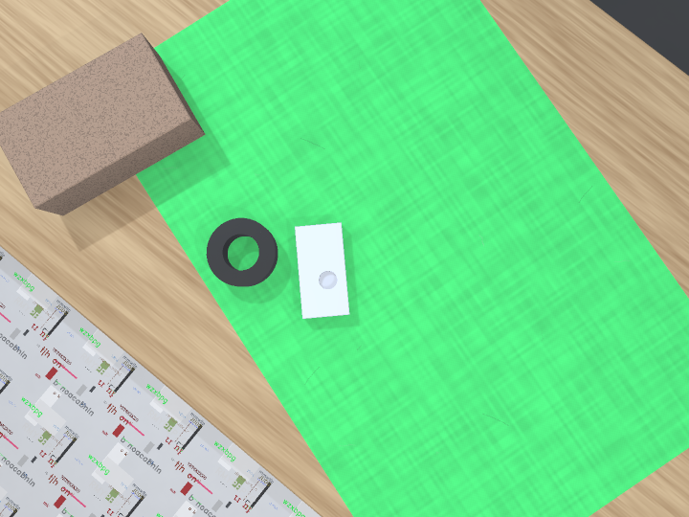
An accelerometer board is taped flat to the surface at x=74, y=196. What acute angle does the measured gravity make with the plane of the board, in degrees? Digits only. 0
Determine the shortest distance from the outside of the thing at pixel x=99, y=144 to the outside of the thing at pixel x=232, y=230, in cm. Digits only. 8.4
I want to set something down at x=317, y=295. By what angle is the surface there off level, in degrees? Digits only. 0
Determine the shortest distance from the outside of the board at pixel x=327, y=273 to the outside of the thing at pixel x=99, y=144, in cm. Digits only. 12.1
